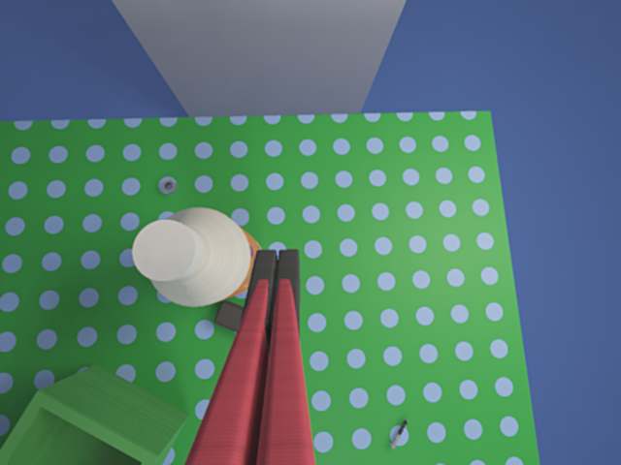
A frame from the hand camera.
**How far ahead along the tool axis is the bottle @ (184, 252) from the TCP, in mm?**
~28 millimetres.

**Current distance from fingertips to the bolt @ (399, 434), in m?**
~0.268 metres.

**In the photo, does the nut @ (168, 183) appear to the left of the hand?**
Yes.

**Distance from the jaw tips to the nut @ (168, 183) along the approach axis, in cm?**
~20.4 centimetres.

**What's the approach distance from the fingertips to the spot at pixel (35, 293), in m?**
~0.137 metres.

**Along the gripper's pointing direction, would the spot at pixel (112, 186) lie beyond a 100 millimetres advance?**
Yes.

